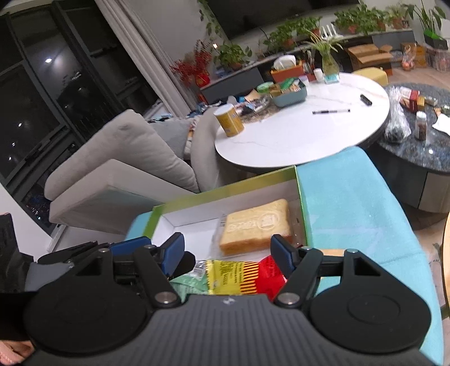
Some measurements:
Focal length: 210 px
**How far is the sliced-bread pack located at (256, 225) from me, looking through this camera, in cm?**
About 29.2 cm.

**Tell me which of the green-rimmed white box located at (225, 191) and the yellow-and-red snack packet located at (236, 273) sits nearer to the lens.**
The yellow-and-red snack packet.

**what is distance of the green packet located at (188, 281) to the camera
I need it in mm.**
About 255 mm.

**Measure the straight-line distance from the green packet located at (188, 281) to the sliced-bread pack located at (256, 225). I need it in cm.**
About 12.2 cm.

